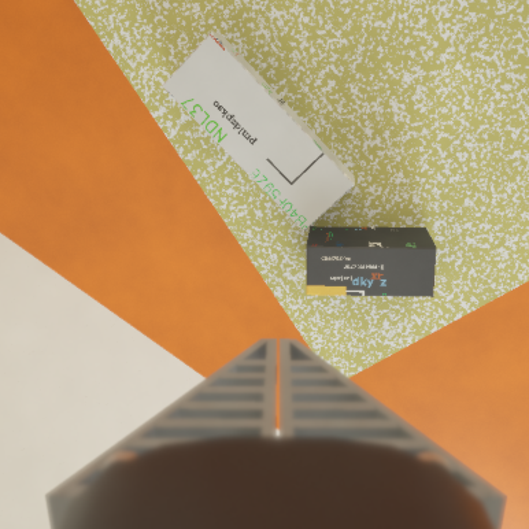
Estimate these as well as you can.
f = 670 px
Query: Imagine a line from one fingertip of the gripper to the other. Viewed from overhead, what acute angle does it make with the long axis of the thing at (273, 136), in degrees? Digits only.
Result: 45
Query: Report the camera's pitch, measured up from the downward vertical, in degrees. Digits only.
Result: 18
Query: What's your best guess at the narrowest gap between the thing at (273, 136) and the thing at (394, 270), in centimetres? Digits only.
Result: 0.5
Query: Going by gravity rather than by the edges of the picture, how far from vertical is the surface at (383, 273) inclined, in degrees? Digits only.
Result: 90
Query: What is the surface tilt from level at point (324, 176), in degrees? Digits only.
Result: 0
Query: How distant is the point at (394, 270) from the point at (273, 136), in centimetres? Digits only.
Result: 10.2
